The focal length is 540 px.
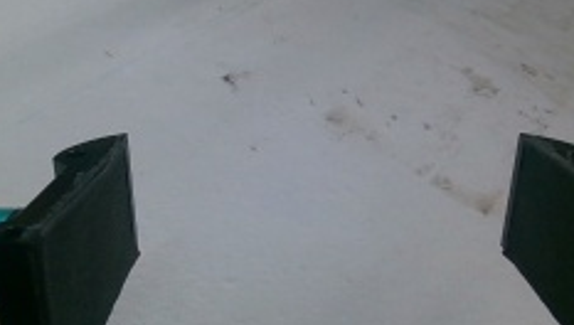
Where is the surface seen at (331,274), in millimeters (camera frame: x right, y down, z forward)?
(14, 36, 174)

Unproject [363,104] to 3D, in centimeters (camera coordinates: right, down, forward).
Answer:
(3.3, -2.5, 23.3)

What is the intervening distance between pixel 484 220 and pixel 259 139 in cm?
9.0

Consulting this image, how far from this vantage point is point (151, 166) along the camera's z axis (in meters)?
0.20

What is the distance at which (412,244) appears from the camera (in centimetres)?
18.5

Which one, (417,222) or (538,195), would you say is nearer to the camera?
(538,195)

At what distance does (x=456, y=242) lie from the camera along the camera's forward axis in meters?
0.19

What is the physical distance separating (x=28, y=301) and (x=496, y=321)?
0.474 ft

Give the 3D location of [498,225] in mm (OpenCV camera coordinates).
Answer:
(76, 23, 194)

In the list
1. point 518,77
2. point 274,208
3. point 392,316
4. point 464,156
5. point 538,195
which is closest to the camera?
point 538,195

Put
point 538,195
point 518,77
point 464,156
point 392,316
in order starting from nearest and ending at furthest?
point 538,195 < point 392,316 < point 464,156 < point 518,77

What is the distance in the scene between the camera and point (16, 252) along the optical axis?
0.212ft

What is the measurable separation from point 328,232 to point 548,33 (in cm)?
18.7

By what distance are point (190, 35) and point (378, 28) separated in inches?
3.76

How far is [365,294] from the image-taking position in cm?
17.0

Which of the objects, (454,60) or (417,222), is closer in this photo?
(417,222)

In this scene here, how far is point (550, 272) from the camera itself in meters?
0.09

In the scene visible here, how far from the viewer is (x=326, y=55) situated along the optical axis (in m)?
0.26

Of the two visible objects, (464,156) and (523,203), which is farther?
(464,156)

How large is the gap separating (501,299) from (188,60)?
0.16m

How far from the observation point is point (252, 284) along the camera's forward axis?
0.555 feet

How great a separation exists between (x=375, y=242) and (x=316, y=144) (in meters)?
0.05

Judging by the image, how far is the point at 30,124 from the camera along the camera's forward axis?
209mm
